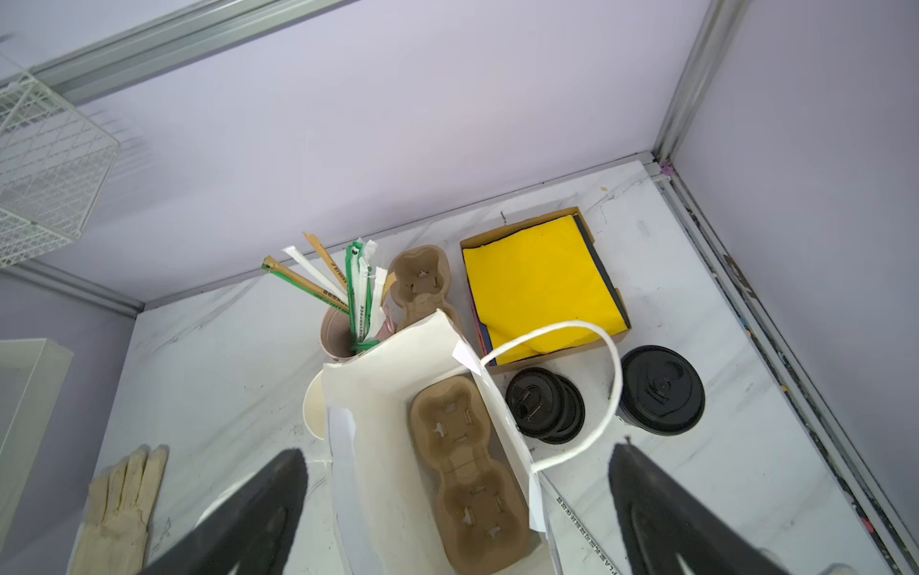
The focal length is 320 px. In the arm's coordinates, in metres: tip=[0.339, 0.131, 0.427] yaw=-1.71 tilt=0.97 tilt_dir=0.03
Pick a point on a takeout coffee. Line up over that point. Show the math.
Takeout coffee: at (661, 388)
Spot straight below the gripper: (524, 459)
Offset right in the image ≈ 0.157 m
Offset up in the image ≈ 0.062 m
Image right, in the arm's axes = (cos(yaw), sin(yaw)) = (cos(-1.71), sin(-1.71)) = (-0.139, -0.990)
Image up, in the arm's axes = (-sin(yaw), cos(yaw)) = (0.990, -0.139)
Move = offset right * image right + offset up * image up = 0.157 * (-0.139, -0.990) + 0.062 * (0.990, -0.139) = (0.040, -0.164) m
New position = tip + move = (0.339, 0.131) + (0.040, -0.164) = (0.379, -0.033) m
Distance to move = sqrt(0.040^2 + (-0.164)^2) = 0.169 m
Lined up already (within 0.02 m)? 0.169 >= 0.02, so no
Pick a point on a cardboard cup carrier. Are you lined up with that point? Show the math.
Cardboard cup carrier: at (467, 473)
Spot straight below the gripper: (524, 459)
Offset right in the image ≈ -0.073 m
Offset up in the image ≈ -0.014 m
Image right, in the arm's axes = (cos(yaw), sin(yaw)) = (cos(-1.71), sin(-1.71)) = (-0.139, -0.990)
Image up, in the arm's axes = (-sin(yaw), cos(yaw)) = (0.990, -0.139)
Move = offset right * image right + offset up * image up = -0.073 * (-0.139, -0.990) + (-0.014) * (0.990, -0.139) = (-0.004, 0.074) m
New position = tip + move = (0.339, 0.131) + (-0.004, 0.074) = (0.335, 0.205) m
Distance to move = sqrt((-0.004)^2 + 0.074^2) = 0.074 m
Lined up (within 0.02 m)? 0.074 >= 0.02, so no
